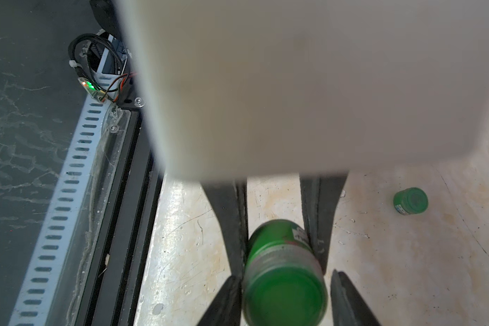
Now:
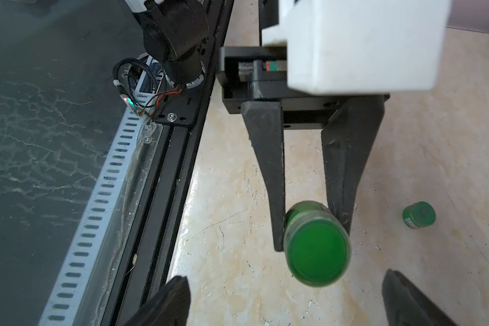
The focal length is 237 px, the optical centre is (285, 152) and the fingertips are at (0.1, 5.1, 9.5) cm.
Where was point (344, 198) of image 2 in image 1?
[319, 223]
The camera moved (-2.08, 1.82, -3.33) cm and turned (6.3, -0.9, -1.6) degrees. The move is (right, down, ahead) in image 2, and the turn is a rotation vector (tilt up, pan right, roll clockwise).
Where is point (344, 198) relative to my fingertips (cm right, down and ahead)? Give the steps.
In image 1: (319, 223)
Lens distortion: small
With the camera's turn undone = (319, 223) rotated by (-6.3, 0.9, 1.6) degrees = (322, 254)
Disparity in y = 254 - 198 = 56 px
Pixels from centre = 254 - 152 = 102 px
Depth = (focal length * move down - pixels from centre * move ahead) / disparity = (237 * 1.82 - 102 * (-3.33)) / 56 = (431.34 - (-339.66)) / 56 = 771 / 56 = 13.8 cm
Right of the camera ≈ 3.5 cm
Down from the camera ≈ 2.5 cm
Offset = (right, down, depth) - fingertips = (3.5, 2.5, 13.8) - (0.1, 5.1, 9.5) = (3.4, -2.6, 4.3) cm
Is that point where the fingertips would close? no
